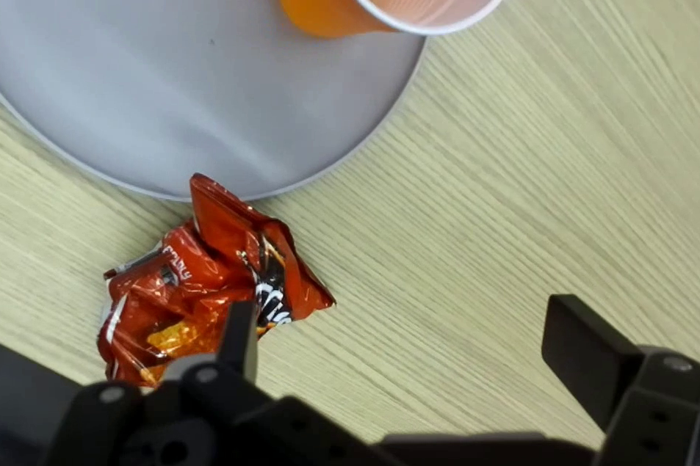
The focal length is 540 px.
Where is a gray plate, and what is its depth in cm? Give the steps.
Pixel: (119, 88)
Edges: (0, 101), (397, 101)
Apparent span = 397 - 0 = 397 px
True span ≈ 22.1 cm
Depth = focal length · true span / apparent span = 540 · 22.1 / 397 = 30.1 cm
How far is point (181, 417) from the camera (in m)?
0.11
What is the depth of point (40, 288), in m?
0.31
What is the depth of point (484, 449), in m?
0.10
